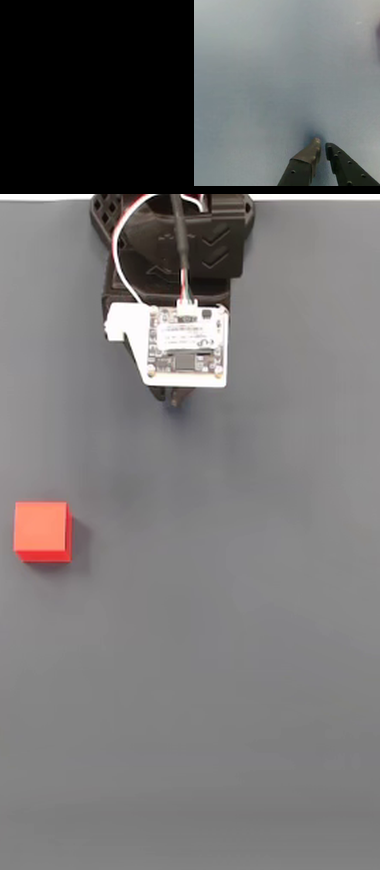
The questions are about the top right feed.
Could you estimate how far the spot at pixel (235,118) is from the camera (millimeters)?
141 mm.
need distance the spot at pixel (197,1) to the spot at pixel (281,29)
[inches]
3.6 in.
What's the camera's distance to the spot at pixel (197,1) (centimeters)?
16.4 cm.
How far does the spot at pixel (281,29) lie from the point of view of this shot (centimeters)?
14.6 cm.
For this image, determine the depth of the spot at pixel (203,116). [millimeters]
146 mm.
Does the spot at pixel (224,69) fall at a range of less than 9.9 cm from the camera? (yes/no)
No.
